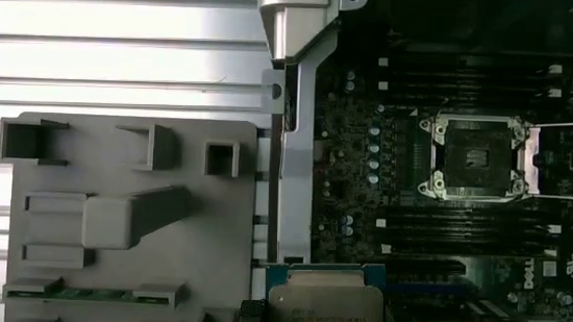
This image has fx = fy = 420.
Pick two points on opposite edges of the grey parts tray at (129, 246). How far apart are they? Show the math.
Physical span ~ 21.8 cm
Edges: (10, 228), (252, 239)
Apparent span = sqrt((252 - 10)**2 + (239 - 228)**2) = 242 px
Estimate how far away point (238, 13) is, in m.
0.383
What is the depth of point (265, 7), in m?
0.217
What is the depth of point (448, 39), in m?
0.324
